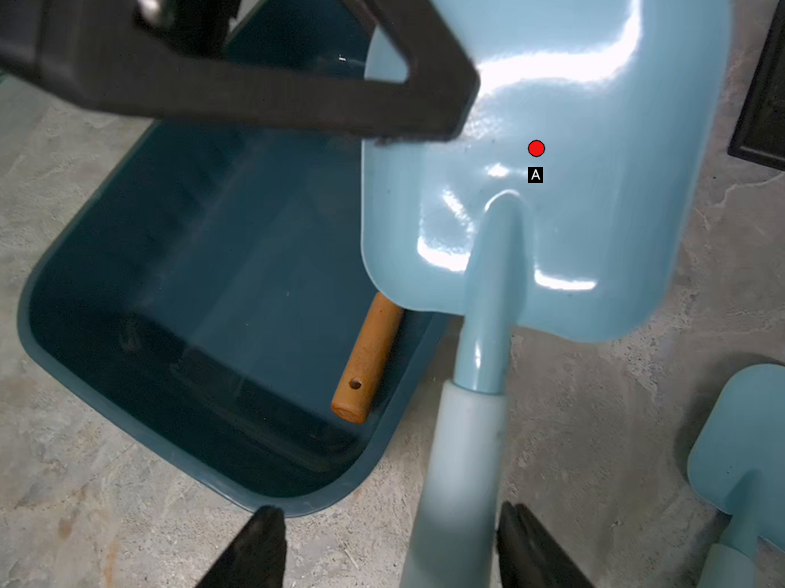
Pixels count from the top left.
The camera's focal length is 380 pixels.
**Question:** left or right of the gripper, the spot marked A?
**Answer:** Looks like right.

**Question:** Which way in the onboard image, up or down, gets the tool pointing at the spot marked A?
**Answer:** Move the hand up.

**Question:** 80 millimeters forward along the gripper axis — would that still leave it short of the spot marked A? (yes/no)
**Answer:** No.

